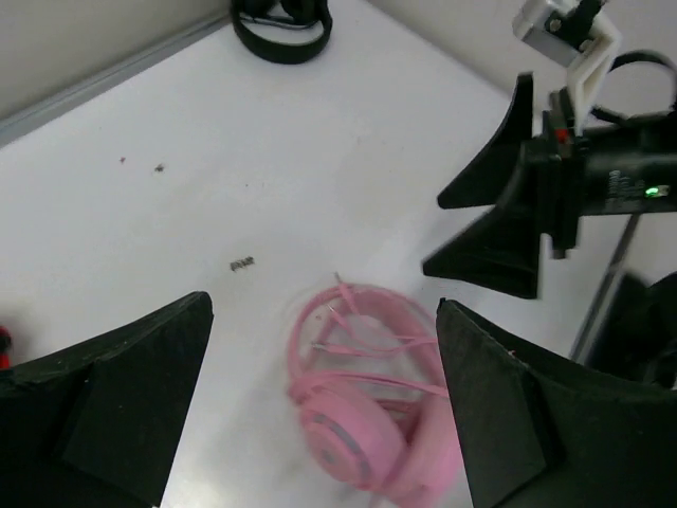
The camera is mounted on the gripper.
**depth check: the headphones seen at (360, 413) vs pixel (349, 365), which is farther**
pixel (349, 365)

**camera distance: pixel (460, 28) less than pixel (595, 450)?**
no

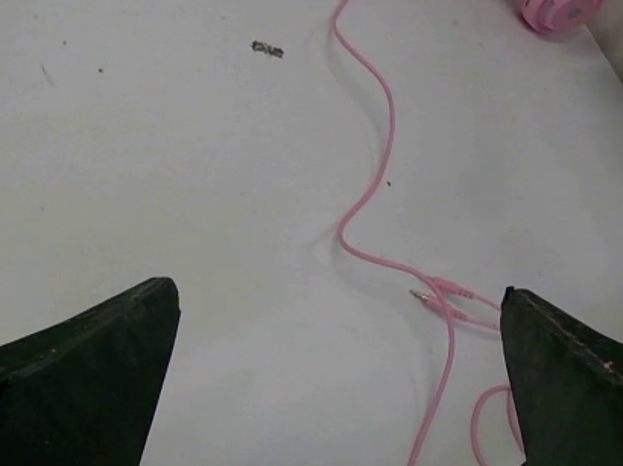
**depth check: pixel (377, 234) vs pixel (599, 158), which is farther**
pixel (599, 158)

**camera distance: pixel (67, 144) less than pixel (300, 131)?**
yes

